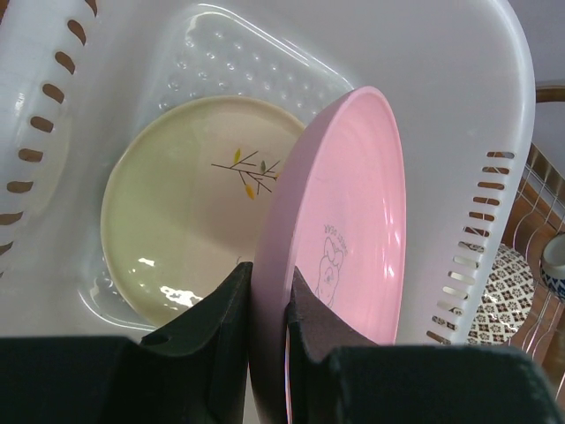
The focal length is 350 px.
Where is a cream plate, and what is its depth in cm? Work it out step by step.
Location: (186, 222)
Opposite edges: (142, 316), (229, 96)
Size in the image = √((229 − 142)² + (316 − 96)²) = 237 px
Real size ≈ 18.8 cm
Depth = focal length × real size ÷ size in the image = 350 × 18.8 ÷ 237 = 27.8 cm
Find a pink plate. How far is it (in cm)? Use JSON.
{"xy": [353, 222], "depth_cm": 22.3}
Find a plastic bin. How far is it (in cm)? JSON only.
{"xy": [494, 88], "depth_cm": 24.7}
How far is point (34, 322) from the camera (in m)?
0.244
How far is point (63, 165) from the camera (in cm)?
22.7
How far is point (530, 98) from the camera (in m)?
0.240
